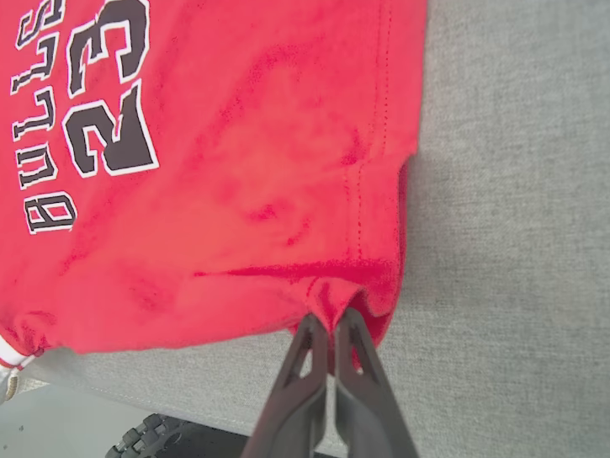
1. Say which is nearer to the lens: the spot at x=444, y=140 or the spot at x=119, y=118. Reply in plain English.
Pretty sure it's the spot at x=444, y=140.
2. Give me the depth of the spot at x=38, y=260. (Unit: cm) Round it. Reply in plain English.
27 centimetres.
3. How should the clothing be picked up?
Pinch a fold of the fabric gently and lift slowly so it doesn't slip or snag.
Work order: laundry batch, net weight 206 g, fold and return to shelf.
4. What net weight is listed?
The listed net weight is 206 g.
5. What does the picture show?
A gripper is pinching the edge of a red sports jersey with dark lettering, lying on a grey fabric surface.
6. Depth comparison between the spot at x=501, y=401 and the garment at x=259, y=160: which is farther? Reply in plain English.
It's the garment at x=259, y=160.
